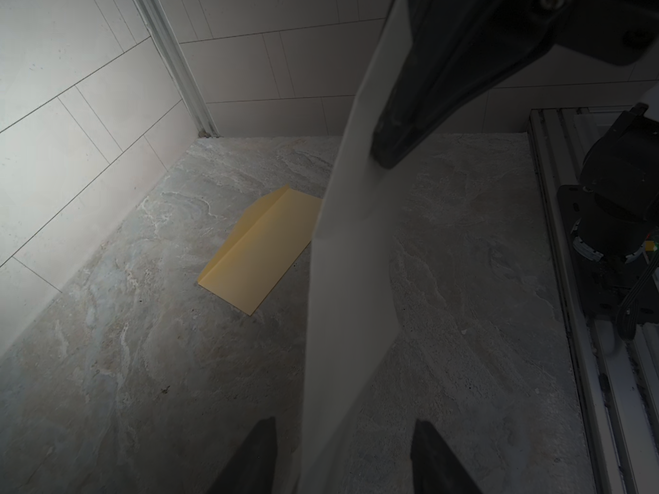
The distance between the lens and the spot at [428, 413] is 31.2 cm.
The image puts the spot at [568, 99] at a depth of 56.8 cm.
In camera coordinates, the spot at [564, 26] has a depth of 10.4 cm.
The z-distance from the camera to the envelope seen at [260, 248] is 50.4 cm.
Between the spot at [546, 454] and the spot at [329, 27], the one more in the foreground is the spot at [546, 454].
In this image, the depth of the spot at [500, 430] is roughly 29.1 cm.
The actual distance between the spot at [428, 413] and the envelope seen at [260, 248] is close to 31.9 cm.
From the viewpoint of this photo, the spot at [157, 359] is 41.4 cm away.
